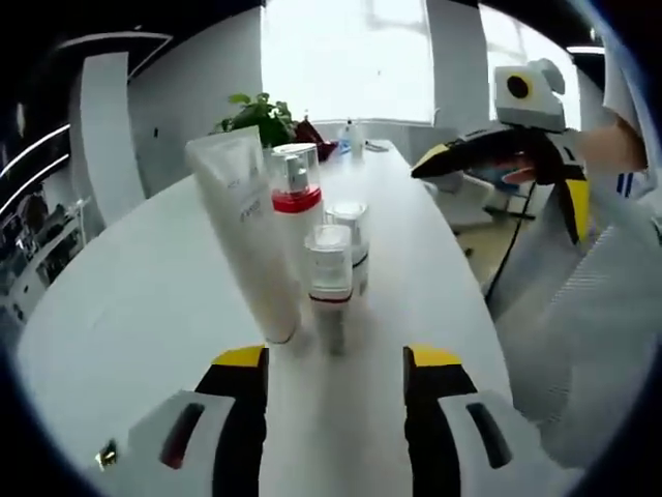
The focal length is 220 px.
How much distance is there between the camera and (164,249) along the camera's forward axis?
36.3 cm

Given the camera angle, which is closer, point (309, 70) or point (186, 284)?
point (186, 284)

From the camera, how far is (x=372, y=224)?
0.396 metres

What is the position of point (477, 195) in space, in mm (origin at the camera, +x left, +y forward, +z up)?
(-1025, 1314, 384)

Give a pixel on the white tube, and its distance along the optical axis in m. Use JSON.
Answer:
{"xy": [243, 228], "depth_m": 0.107}

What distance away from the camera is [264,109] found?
27.53 inches

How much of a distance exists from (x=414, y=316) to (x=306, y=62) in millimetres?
2456

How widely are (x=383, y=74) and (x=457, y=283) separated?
2287mm

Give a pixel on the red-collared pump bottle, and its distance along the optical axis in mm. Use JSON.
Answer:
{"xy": [294, 186], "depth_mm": 162}

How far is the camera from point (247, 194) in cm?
10.8

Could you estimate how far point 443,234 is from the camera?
0.357m

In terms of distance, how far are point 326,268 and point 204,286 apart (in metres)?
0.234

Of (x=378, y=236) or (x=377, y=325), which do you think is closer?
(x=377, y=325)

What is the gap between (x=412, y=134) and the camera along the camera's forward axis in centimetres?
135.3

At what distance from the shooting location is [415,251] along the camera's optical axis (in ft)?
1.045

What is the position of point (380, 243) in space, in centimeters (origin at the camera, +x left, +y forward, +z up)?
(-7.0, 33.9, 0.7)

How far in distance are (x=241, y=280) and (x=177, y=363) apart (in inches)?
6.40

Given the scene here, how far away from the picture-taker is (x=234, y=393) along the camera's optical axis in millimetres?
63

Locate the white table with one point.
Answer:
(124, 300)

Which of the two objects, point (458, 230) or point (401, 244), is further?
point (458, 230)
